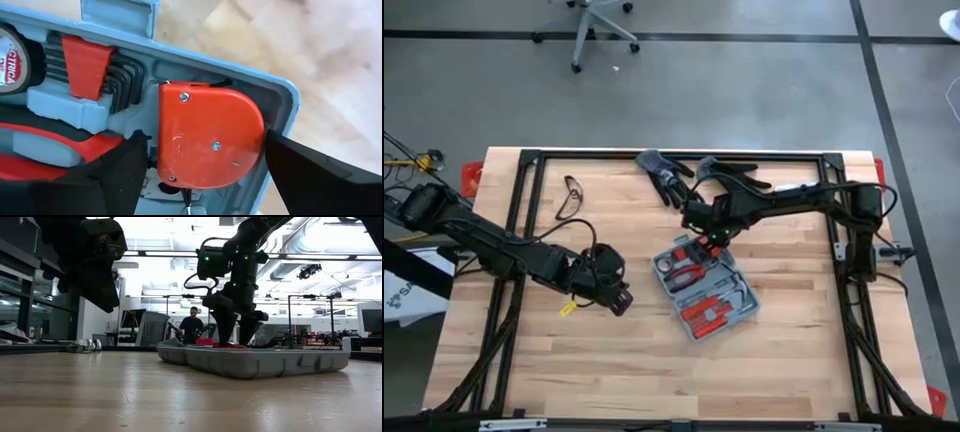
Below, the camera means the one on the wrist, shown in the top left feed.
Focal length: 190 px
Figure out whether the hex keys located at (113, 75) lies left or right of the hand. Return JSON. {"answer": "left"}
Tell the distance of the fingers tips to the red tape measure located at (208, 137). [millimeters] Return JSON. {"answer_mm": 12}
